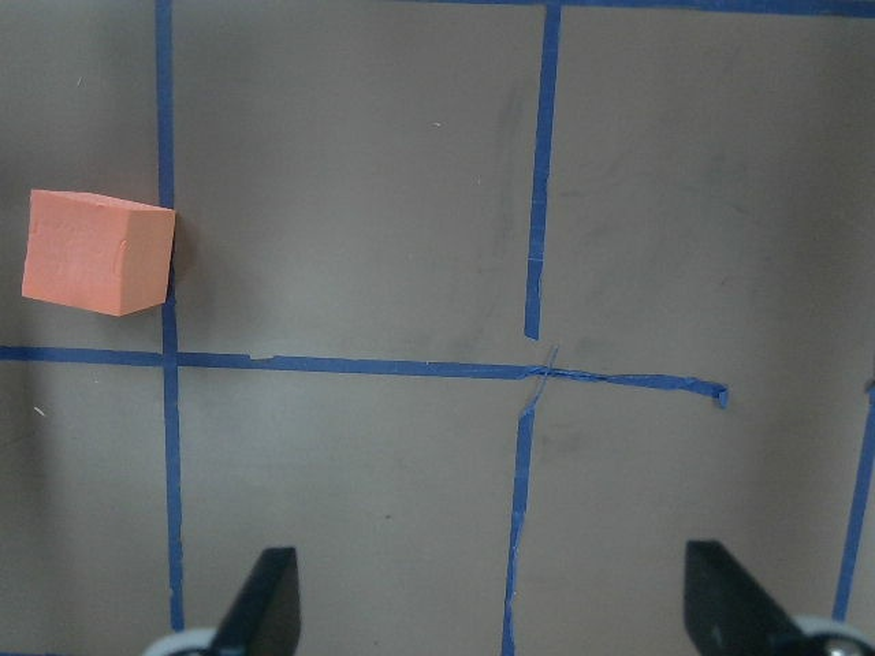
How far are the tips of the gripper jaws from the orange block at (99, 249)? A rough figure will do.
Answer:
0.31 m
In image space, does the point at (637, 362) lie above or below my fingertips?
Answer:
above
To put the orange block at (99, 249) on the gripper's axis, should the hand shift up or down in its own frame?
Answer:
up
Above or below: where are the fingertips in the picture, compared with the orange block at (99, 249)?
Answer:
below
